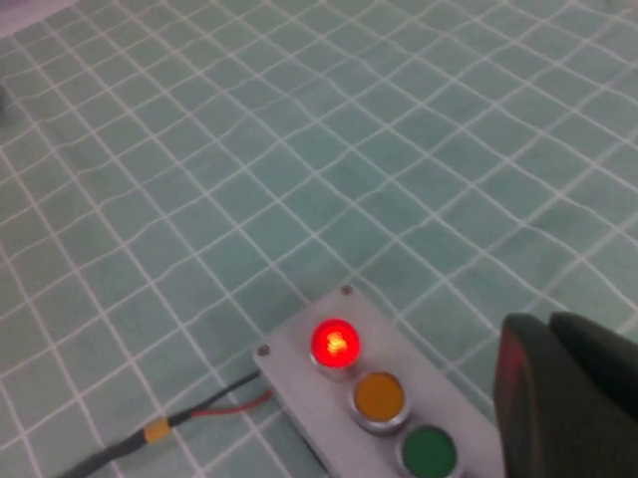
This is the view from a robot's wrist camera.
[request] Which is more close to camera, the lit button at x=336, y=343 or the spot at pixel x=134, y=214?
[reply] lit button at x=336, y=343
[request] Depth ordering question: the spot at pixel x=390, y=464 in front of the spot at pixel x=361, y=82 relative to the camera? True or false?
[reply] True.
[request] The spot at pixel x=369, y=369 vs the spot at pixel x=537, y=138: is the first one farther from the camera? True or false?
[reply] False.
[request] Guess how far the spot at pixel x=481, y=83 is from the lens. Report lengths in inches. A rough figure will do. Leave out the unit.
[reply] 21
